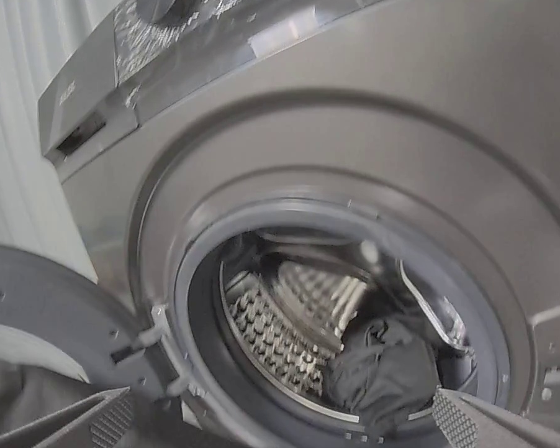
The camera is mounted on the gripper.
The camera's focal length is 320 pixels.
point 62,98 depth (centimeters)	31.1
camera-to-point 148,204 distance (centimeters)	30.3
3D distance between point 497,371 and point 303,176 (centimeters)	19.5
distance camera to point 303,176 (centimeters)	21.9
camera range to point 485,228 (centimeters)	17.0
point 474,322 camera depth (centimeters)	18.7
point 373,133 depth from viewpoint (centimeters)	18.4
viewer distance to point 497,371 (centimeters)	18.7
